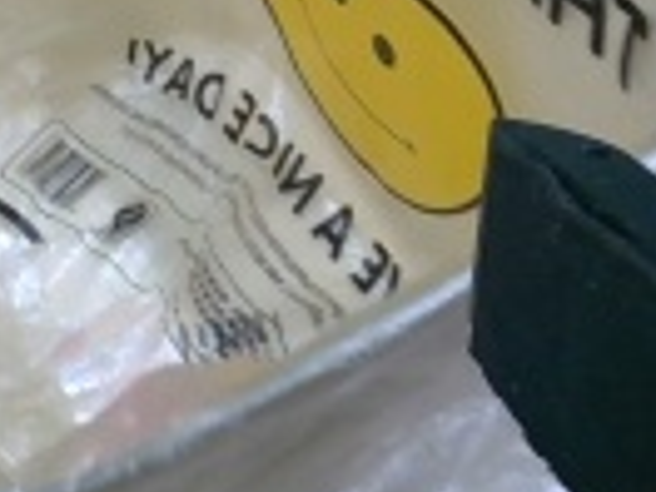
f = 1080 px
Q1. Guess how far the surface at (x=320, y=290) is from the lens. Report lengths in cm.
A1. 29.0

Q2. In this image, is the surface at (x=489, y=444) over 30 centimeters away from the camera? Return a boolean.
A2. False

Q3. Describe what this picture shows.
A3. A blurry close-up shows a see-through plastic bag with a yellow smiley face and mirrored black lettering, next to a dark gripper finger on the right.

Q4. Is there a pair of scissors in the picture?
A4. No, there isn't.

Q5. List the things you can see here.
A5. A printed plastic bag, a dark gripper finger and a pale surface.

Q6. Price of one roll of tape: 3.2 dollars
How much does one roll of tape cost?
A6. 3.2 dollars

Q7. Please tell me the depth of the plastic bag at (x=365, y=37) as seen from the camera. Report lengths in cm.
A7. 25.5

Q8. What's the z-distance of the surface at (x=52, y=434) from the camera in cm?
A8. 26.0

